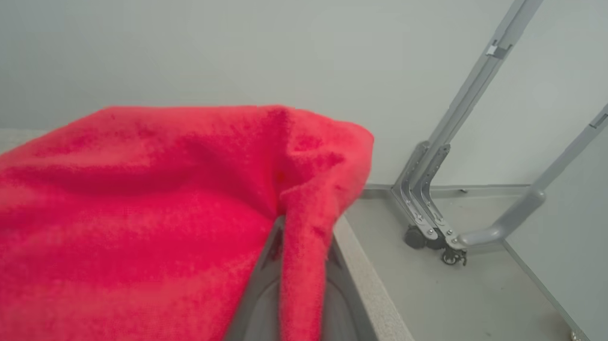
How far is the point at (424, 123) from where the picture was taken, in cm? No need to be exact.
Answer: 75 cm
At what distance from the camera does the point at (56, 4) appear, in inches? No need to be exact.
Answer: 17 in
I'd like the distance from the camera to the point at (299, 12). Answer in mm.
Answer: 542 mm
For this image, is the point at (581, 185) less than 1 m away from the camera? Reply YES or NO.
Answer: YES
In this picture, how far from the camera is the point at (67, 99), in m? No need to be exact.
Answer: 0.52 m
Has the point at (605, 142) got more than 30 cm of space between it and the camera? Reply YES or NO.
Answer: YES
